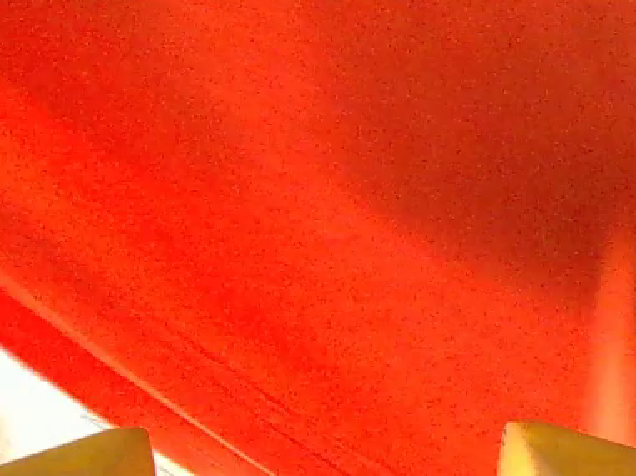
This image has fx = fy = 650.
More than 4 in between the camera and the surface at (438, 184)? (yes/no)

Yes.

Guess how far the surface at (550, 122) is from the lens. Use a full sentence.

The surface at (550, 122) appears at a camera distance of 7.7 in.

How far is it from the surface at (428, 212) over to the surface at (201, 359)? Use a full sentence.

The vector from the surface at (428, 212) to the surface at (201, 359) has a length of 3.4 in.

Depth reading at the surface at (428, 212)? Use a full sentence.

Measured from the camera, the surface at (428, 212) is 7.9 in away.

For the log: distance between the surface at (90, 231) and the surface at (252, 323)? Use a full sentence.

A straight line from the surface at (90, 231) to the surface at (252, 323) would be 2.5 in long.

At what distance from the camera does the surface at (90, 231) appear? Use a full sentence.

The range from the camera to the surface at (90, 231) is 8.7 in.

Can you estimate how far the surface at (438, 184) is from the surface at (550, 122)? Use a full sentence.

The surface at (438, 184) lies at a distance from the surface at (550, 122) of about 1.5 in.

Give the depth of the surface at (201, 359) relative to the camera. Use a full sentence.

Measured from the camera, the surface at (201, 359) is 8.3 in away.

